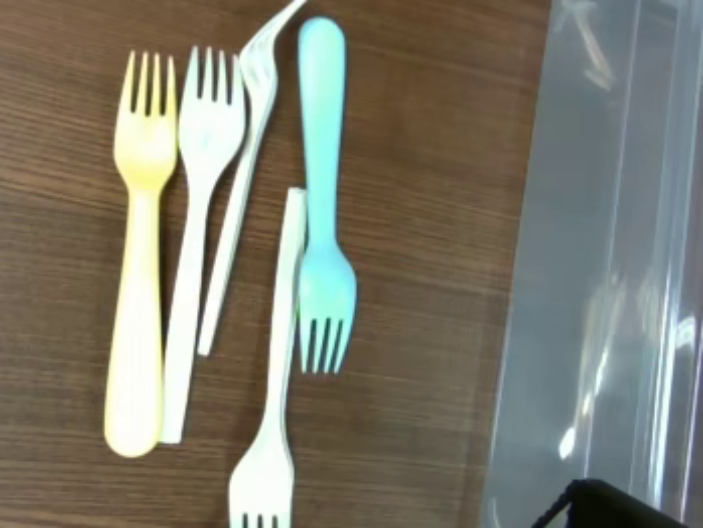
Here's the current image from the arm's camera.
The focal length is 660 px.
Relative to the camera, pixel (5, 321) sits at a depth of 23.3 centimeters.
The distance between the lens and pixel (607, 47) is 31.3 centimeters.
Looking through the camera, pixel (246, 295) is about 27.2 centimeters away.
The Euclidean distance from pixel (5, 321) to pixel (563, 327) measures 24.4 centimeters.
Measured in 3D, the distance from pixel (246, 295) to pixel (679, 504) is 24.2 centimeters.
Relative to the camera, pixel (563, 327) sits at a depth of 31.9 centimeters.
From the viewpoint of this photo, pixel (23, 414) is 23.1 centimeters away.
